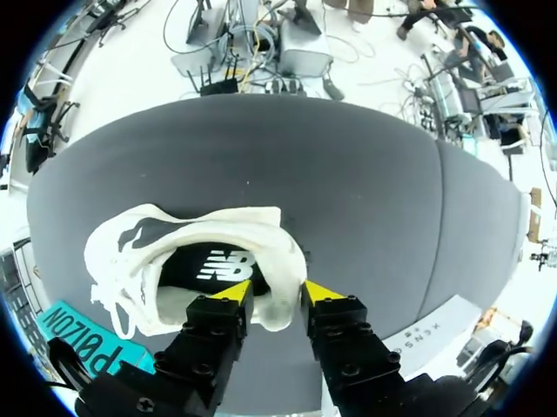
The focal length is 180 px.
So how much further back is pixel (257, 196) than pixel (167, 246), then? A rough figure will do. Reply in plain English. That's about 10 cm.
How far is pixel (407, 115) from where the picture was taken? A rough figure will do. Reply in plain English. Looks like 96 cm.
How far does the camera sit from pixel (190, 209)? A rough figure will do. Reply in plain English. The depth is 19 cm.
